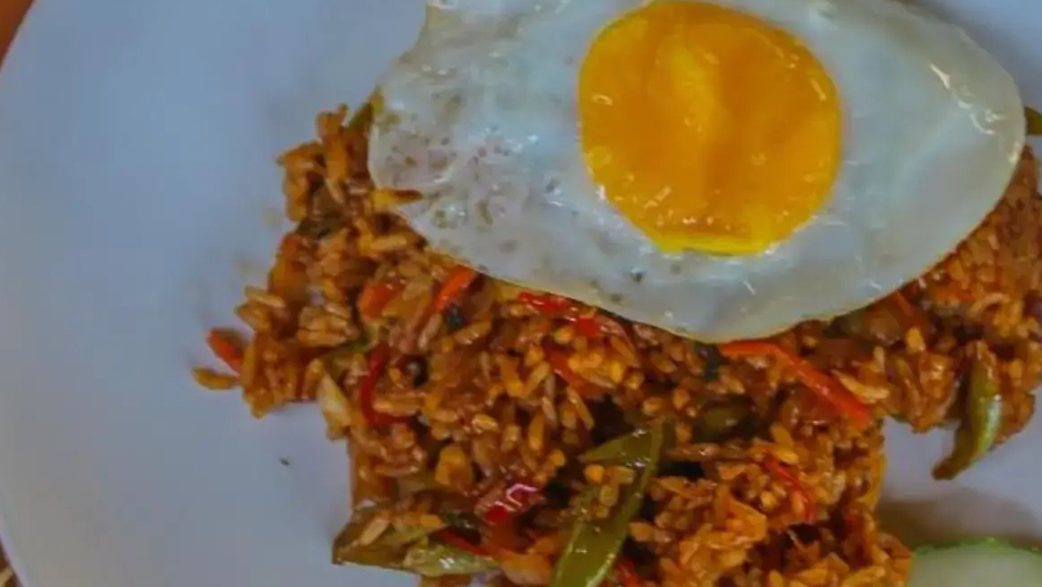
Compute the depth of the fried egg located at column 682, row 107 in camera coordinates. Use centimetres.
57.7 cm.
